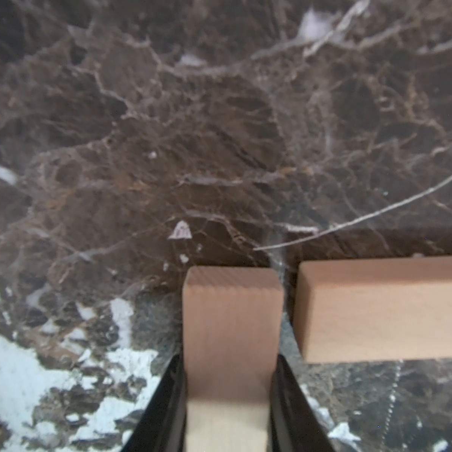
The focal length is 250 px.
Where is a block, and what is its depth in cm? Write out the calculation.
Position in the image: (445, 306)
Edges: (443, 256), (447, 357)
Size in the image = √((447 − 443)² + (357 − 256)²) = 101 px
Real size ≈ 3.2 cm
Depth = focal length × real size ÷ size in the image = 250 × 3.2 ÷ 101 = 7.9 cm
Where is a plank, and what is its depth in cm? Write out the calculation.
Position in the image: (232, 298)
Edges: (184, 359), (276, 359)
Size in the image = 276 − 184 = 92 px
Real size ≈ 2.9 cm
Depth = focal length × real size ÷ size in the image = 250 × 2.9 ÷ 92 = 7.9 cm
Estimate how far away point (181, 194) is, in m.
0.077
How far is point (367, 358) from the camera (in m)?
0.084
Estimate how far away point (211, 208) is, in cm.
7.9
